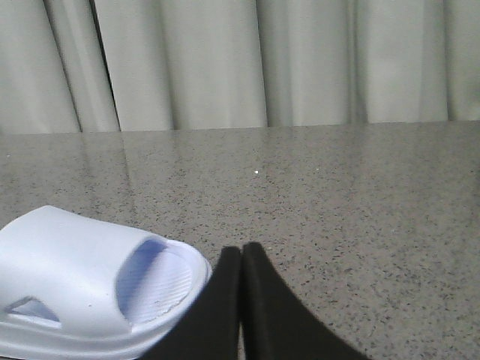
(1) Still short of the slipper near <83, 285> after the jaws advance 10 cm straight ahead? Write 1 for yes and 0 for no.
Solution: 0
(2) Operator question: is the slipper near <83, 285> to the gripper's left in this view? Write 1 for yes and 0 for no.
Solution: 1
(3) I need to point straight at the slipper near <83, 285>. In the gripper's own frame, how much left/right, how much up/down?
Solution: left 8.5 cm / down 5.6 cm
